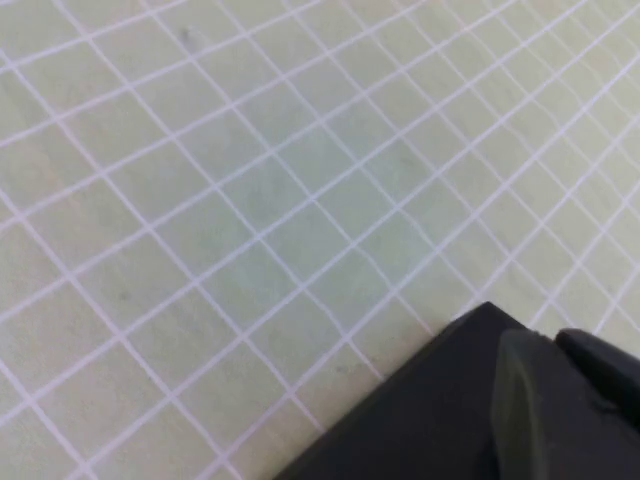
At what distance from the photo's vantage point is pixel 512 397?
101 millimetres

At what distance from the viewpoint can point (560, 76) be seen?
0.530 metres

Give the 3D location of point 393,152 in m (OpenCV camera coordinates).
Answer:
(0.053, -0.066, 0.415)

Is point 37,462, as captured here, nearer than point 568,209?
Yes

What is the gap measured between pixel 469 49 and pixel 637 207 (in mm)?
190

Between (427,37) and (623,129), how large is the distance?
0.200 metres

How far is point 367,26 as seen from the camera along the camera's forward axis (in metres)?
0.463

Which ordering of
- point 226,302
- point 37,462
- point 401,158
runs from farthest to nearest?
point 401,158 > point 226,302 > point 37,462

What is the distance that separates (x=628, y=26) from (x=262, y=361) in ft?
1.754

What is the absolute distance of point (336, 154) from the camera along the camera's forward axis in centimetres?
39.5

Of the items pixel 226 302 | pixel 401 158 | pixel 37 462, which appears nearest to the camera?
pixel 37 462

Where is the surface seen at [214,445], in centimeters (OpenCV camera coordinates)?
(-4.9, 9.5, 29.1)

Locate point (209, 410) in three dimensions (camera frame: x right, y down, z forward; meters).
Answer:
(-0.052, 0.079, 0.296)

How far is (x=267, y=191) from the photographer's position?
36.2 centimetres

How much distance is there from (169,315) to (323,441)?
0.100 meters

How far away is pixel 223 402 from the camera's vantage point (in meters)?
0.300

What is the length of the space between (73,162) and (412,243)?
0.207 m

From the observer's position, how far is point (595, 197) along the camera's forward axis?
0.485 meters

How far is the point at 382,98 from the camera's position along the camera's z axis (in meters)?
0.433

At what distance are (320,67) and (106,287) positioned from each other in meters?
0.222

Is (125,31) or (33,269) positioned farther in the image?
(125,31)

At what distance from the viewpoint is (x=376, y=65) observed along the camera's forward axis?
1.473ft

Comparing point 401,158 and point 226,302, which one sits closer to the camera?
point 226,302
